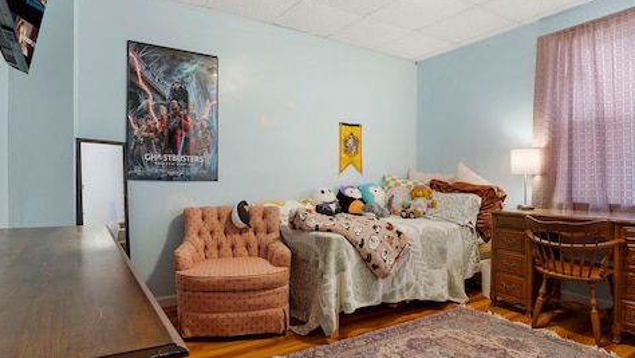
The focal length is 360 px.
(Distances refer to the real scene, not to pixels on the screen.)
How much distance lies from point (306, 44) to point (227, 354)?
293cm

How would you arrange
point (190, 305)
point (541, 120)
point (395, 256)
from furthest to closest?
point (541, 120) > point (395, 256) > point (190, 305)

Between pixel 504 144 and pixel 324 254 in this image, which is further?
pixel 504 144

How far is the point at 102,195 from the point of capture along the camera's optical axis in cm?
253

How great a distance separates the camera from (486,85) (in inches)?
156

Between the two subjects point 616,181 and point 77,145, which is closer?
point 77,145

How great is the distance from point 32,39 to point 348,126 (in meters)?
3.11

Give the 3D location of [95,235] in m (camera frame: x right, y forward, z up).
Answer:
(-0.92, 1.42, -0.23)

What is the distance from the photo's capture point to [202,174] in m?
3.07

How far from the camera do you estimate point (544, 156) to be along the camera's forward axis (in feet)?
11.4

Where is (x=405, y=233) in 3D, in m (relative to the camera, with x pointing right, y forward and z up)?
(0.68, 2.93, -0.44)

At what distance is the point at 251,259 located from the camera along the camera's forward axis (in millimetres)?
2726

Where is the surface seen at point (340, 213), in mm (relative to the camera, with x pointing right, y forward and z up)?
(214, 3555, -340)

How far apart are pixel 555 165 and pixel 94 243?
3.63 meters

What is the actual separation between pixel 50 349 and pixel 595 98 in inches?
152

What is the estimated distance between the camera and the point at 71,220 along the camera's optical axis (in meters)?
2.06

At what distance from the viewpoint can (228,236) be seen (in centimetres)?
286

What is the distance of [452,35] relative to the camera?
386cm

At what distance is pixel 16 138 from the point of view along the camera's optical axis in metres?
1.91

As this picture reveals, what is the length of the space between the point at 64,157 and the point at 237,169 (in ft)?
4.71

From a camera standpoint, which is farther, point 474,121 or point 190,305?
point 474,121

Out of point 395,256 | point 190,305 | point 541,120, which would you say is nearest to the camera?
point 190,305

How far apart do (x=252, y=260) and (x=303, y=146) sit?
1.42m
